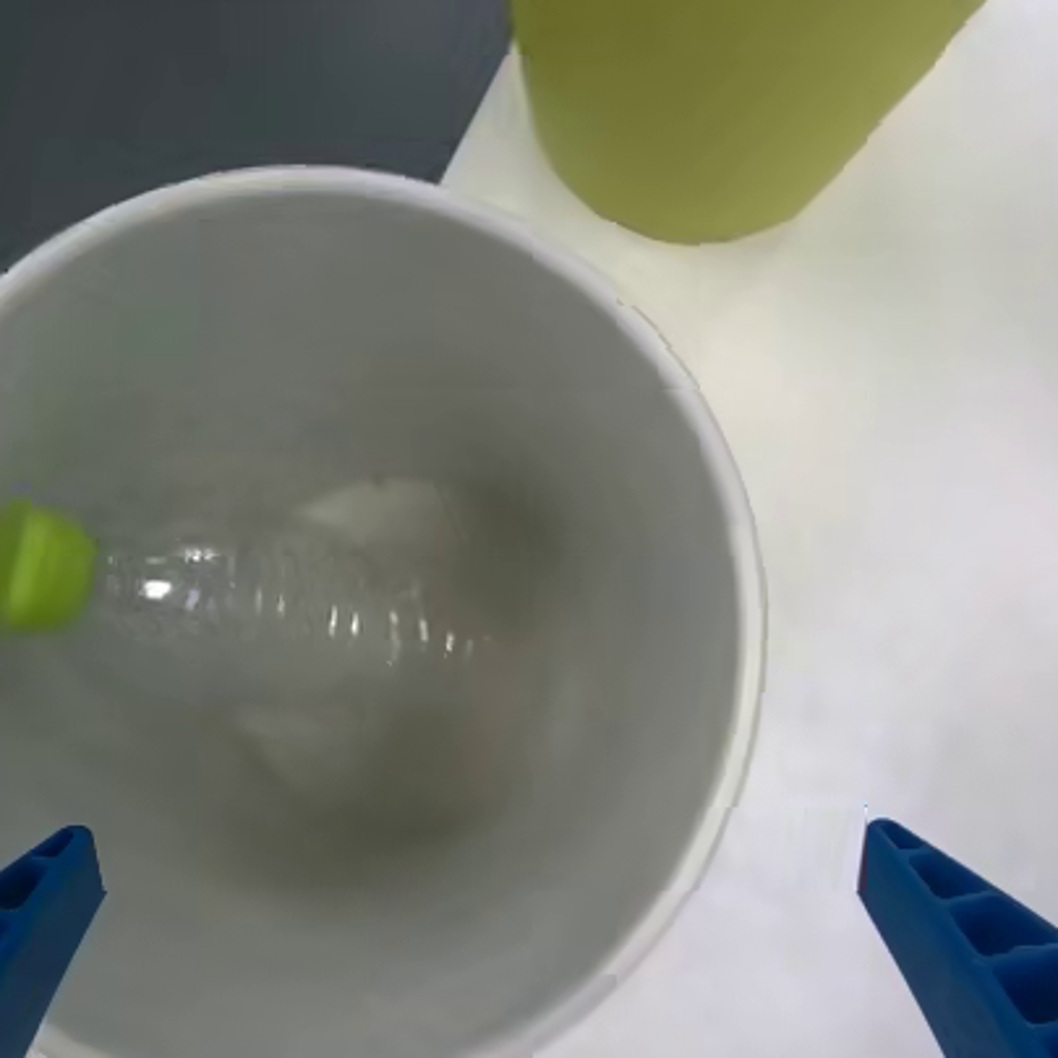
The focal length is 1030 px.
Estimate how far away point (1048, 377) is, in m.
0.457
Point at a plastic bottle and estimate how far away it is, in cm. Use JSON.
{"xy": [257, 609], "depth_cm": 39.9}
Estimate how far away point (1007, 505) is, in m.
0.450
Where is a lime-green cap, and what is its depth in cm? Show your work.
Location: (35, 568)
Edges: (8, 629), (57, 516)
Size in pixels = √((57 - 8)² + (629 - 516)²) = 123 px
Physical size ≈ 3.4 cm
Depth = focal length · physical size / size in pixels = 1030 · 3.4 / 123 = 28.5 cm
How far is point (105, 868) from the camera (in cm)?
27.8
